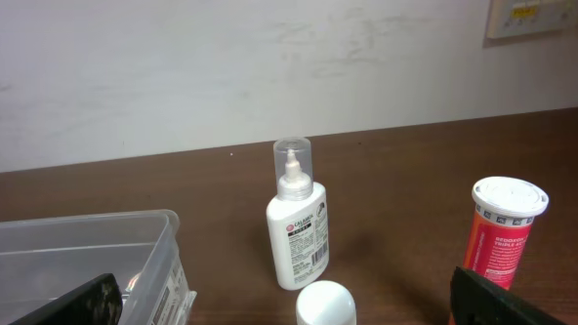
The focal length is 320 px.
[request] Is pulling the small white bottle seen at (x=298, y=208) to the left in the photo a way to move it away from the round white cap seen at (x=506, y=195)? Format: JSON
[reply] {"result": "yes"}
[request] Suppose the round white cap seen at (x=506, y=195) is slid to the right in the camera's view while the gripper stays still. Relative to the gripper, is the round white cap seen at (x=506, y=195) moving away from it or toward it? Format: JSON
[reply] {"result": "away from it"}
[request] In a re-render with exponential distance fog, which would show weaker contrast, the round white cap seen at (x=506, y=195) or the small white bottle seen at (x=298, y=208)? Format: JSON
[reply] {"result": "the small white bottle"}
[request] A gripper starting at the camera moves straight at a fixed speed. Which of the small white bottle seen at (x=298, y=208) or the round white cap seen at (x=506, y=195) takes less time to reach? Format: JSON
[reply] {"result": "the round white cap"}
